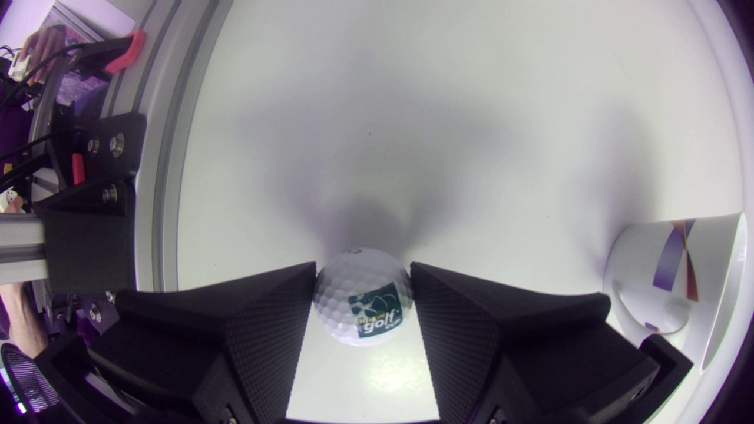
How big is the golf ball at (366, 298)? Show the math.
True span ≈ 4.5 cm
Edge pixels: (320, 271), (403, 321)
Span in pixels = √((403 − 320)² + (321 − 271)²) = 97 px
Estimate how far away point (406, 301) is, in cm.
12.0
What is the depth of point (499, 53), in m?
0.130
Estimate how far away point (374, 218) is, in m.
0.134
